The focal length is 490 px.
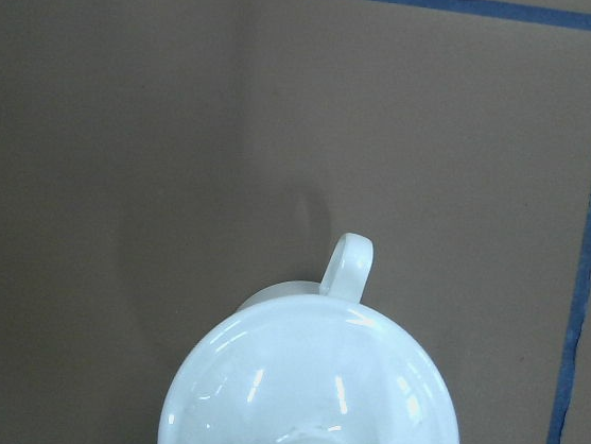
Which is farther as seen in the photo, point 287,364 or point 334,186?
point 334,186

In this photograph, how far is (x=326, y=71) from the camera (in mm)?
281

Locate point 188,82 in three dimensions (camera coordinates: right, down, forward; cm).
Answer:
(-6.1, -8.0, 27.9)

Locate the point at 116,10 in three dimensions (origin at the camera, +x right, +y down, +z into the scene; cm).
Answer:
(-10.2, -12.1, 27.6)

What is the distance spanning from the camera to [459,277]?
0.289m

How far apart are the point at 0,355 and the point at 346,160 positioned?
230 millimetres

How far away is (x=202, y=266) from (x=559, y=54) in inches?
9.35

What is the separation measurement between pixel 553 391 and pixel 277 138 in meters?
0.218

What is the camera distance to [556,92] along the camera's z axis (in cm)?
28.5

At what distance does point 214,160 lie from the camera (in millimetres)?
281

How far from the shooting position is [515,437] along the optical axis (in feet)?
0.968

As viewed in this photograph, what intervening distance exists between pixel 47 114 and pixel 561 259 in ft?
1.013

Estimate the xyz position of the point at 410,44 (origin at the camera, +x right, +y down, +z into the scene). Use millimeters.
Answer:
(65, -101, 281)

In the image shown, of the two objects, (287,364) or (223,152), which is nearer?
(287,364)

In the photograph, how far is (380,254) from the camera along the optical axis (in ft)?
0.942

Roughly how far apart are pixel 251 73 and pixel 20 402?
232mm

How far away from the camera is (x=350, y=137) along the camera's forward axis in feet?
0.928

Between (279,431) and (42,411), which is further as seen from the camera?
(42,411)

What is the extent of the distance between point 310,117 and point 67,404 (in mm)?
217

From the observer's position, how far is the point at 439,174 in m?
0.286

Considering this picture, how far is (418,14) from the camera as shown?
0.280m
